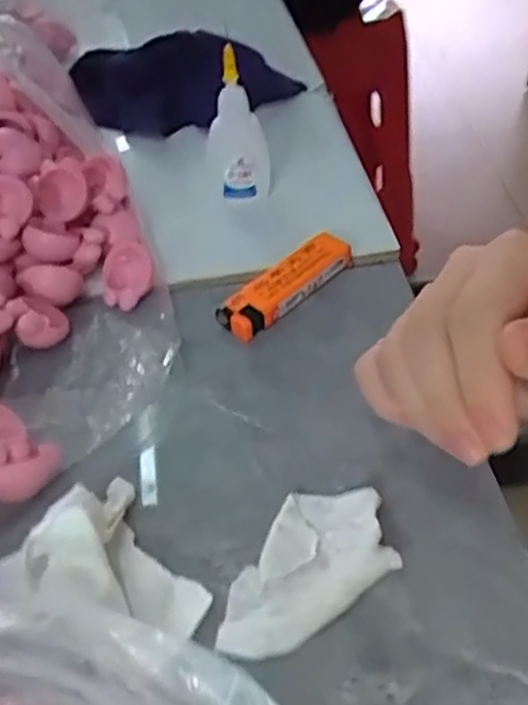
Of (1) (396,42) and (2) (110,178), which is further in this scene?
(1) (396,42)

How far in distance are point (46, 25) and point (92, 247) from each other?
299 mm

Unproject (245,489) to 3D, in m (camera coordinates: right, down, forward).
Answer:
(-0.008, 0.058, 0.309)

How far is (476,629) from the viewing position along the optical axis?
26.0 cm

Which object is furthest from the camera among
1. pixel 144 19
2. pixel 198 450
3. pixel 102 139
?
pixel 144 19

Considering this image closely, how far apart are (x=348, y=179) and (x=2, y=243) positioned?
302 millimetres

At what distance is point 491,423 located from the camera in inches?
8.92

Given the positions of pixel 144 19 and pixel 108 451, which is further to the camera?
pixel 144 19

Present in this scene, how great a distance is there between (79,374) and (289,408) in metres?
0.10

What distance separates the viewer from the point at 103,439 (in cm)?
31.7

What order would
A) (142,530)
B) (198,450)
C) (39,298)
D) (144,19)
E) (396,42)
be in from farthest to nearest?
(396,42), (144,19), (39,298), (198,450), (142,530)

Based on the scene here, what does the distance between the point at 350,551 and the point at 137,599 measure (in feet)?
0.26

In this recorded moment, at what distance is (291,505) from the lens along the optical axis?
0.29 m

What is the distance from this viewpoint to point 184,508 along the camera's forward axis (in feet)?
0.99

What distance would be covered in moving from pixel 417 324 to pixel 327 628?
11.3 centimetres

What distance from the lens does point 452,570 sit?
27.6 cm

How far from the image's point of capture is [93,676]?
0.22 meters

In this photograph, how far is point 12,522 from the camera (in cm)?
29.5

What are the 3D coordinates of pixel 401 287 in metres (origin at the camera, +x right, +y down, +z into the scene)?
(0.075, -0.035, 0.400)

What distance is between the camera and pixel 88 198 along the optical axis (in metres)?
0.40

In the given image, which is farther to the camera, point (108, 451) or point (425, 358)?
point (108, 451)

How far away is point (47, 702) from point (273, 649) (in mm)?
77

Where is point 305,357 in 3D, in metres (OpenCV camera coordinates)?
(0.020, 0.003, 0.357)
